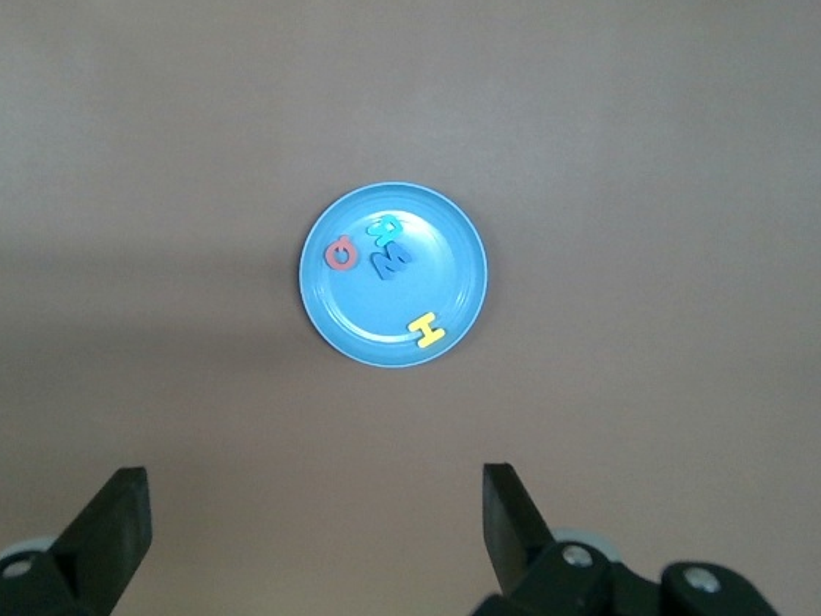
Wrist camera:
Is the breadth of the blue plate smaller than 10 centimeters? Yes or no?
no

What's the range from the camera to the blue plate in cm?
That's 61.0 centimeters.

